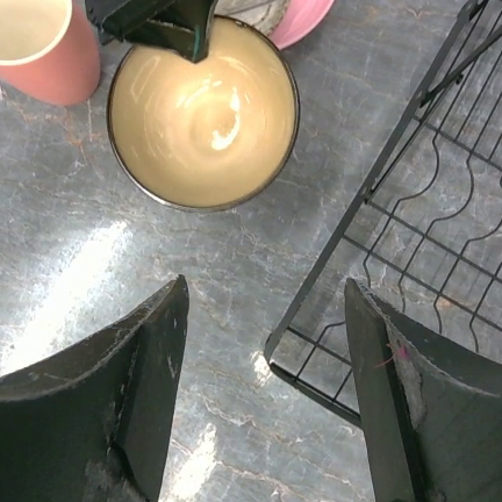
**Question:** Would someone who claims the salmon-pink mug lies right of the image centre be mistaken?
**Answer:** Yes

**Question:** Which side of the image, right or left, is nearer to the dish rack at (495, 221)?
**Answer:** Right

